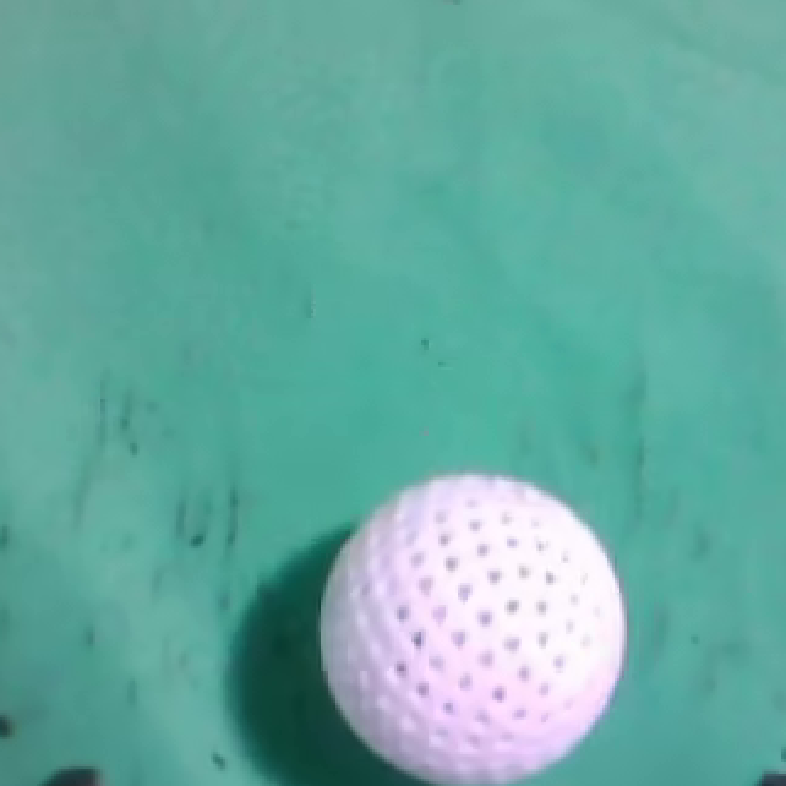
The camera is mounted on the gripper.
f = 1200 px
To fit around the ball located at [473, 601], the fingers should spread 0.04 m.
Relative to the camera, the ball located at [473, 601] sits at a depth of 0.15 m.
